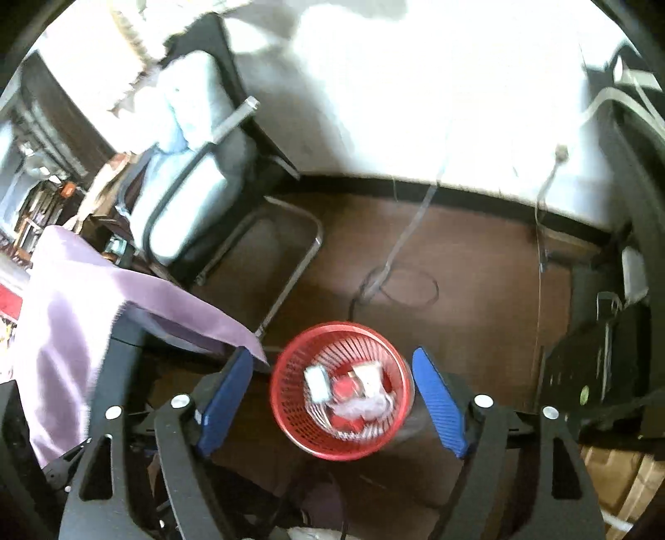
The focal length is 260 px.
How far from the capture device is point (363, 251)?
3.023 ft

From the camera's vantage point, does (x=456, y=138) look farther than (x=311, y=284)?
No

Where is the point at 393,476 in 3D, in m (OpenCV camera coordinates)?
(0.177, 0.571, 0.585)

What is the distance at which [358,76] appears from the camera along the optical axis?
1.766 ft

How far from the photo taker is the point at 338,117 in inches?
27.70

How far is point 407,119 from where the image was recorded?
0.62 meters

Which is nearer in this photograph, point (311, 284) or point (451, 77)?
point (451, 77)

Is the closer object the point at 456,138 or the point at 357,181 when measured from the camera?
the point at 456,138

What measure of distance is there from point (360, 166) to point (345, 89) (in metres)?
0.33

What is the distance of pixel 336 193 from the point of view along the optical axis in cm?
107.8

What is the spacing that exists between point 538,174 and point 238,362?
92.1 centimetres

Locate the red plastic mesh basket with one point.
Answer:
[342,387]

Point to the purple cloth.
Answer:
[75,308]

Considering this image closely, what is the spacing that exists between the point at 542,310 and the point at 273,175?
3.063 ft

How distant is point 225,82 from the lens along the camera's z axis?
0.38 m

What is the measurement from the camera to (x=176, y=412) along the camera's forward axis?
0.215ft

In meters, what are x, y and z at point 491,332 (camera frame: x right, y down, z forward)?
(0.490, 0.153, 0.679)

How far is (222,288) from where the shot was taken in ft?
3.42

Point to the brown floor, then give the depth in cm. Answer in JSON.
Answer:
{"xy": [469, 282], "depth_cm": 76.5}

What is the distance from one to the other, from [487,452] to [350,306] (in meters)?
0.80
